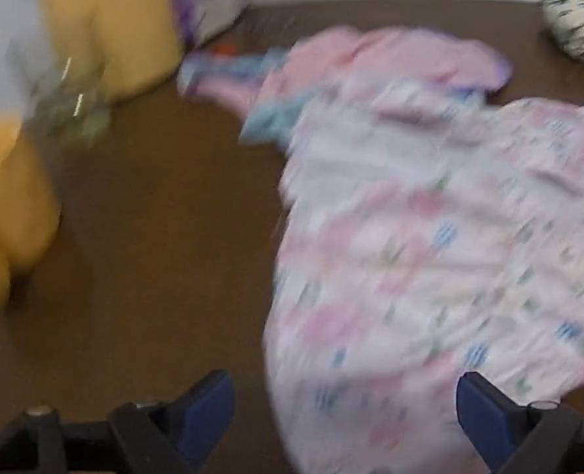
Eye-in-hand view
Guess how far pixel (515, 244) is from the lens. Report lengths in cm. 24.1 cm
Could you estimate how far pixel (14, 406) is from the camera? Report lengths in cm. 21.6 cm
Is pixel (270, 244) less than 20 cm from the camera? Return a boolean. false
